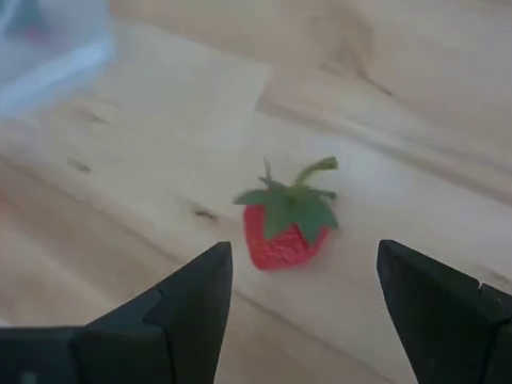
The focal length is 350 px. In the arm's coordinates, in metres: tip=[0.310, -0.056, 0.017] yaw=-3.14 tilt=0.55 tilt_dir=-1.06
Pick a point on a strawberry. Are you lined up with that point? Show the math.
Strawberry: at (289, 220)
Spot straight below the gripper: (315, 251)
Gap right in the picture ≈ -0.008 m
Gap up in the picture ≈ 0.011 m
Picture right, in the arm's axes = (cos(yaw), sin(yaw)) = (cos(-3.14), sin(-3.14)) = (-1.000, -0.002)
Picture up, in the arm's axes = (-sin(yaw), cos(yaw)) = (0.002, -1.000)
Move = gap right × picture right + gap up × picture up = -0.008 × (-1.000, -0.002) + 0.011 × (0.002, -1.000) = (0.008, -0.011) m
Goal = tip + move = (0.310, -0.056) + (0.008, -0.011) = (0.318, -0.067) m
Distance to move = √(0.008² + (-0.011)²) = 0.014 m
Lined up (within 0.02 m)? 0.014 < 0.02, so yes
